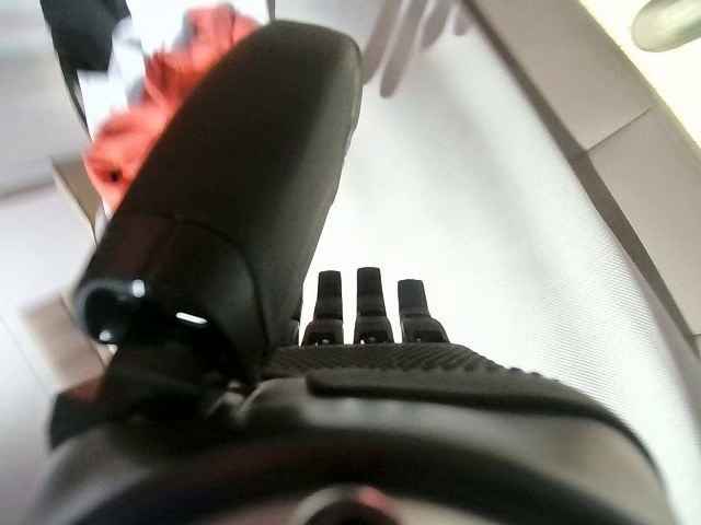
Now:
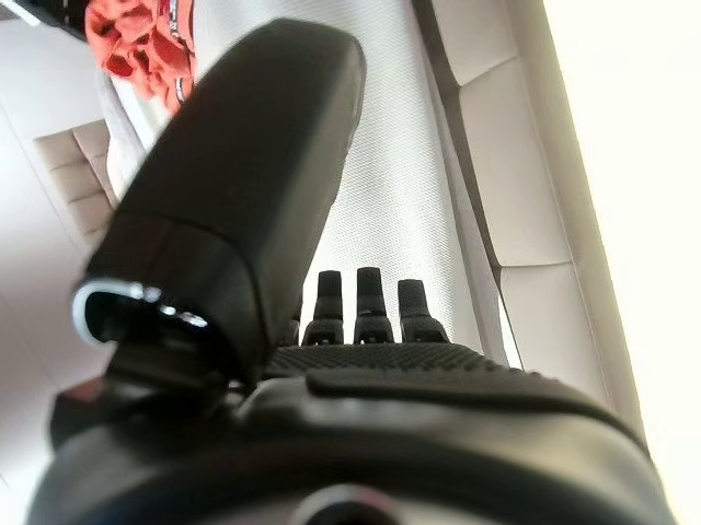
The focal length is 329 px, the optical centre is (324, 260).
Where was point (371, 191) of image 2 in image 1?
[541, 285]
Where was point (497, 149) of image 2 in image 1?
[662, 207]
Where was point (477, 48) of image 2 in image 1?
[607, 108]
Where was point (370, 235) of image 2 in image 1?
[552, 343]
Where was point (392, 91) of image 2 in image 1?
[535, 165]
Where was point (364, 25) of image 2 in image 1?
[483, 105]
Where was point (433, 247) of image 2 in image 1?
[637, 341]
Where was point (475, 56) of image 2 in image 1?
[608, 115]
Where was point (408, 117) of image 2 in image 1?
[561, 190]
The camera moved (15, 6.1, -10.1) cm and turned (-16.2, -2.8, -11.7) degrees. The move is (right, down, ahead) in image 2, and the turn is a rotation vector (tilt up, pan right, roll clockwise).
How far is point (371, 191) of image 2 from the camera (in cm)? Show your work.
In image 1: (541, 285)
Lens distortion: small
Corrected for the turn = (541, 285) rotated by (16.2, 2.8, 11.7) degrees = (564, 238)
Disparity in x = 564 - 371 = 193 px
Pixels from centre = 564 - 324 = 240 px
Depth = (focal length * move right - pixels from centre * move ahead) / disparity = (329 * 15 - 240 * (-10.1)) / 193 = (4935 - (-2424)) / 193 = 7359 / 193 = 38.1 cm
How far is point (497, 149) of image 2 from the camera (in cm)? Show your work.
In image 1: (662, 207)
Lens distortion: small
Corrected for the turn = (662, 207) rotated by (16.2, 2.8, 11.7) degrees = (733, 182)
Disparity in x = 733 - 497 = 236 px
Pixels from centre = 733 - 324 = 409 px
Depth = (focal length * move right - pixels from centre * move ahead) / disparity = (329 * 15 - 409 * (-10.1)) / 236 = (4935 - (-4130.9)) / 236 = 9065.9 / 236 = 38.4 cm
